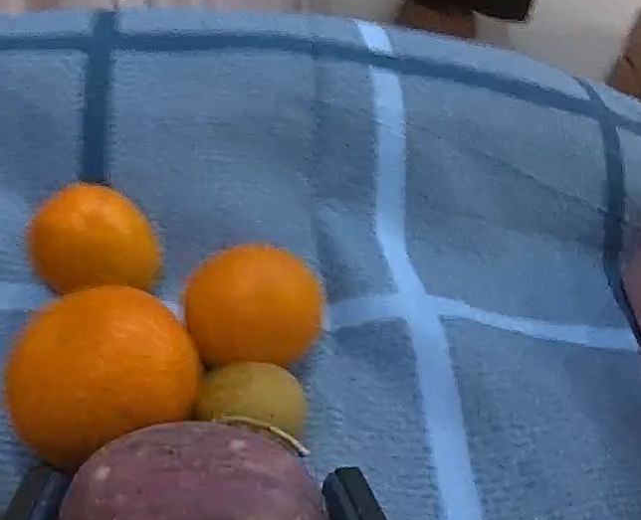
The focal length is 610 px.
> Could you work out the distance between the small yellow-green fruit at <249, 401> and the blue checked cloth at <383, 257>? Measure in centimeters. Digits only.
8.4
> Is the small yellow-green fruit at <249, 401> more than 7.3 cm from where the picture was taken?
Yep
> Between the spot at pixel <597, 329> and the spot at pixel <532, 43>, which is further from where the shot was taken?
spot at pixel <532, 43>
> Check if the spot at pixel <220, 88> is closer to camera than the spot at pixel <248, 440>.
Nope
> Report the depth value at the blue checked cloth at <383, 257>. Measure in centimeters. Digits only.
20.6
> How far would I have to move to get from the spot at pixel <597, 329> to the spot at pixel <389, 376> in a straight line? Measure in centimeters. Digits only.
9.5
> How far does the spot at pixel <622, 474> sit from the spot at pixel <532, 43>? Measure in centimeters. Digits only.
246.7
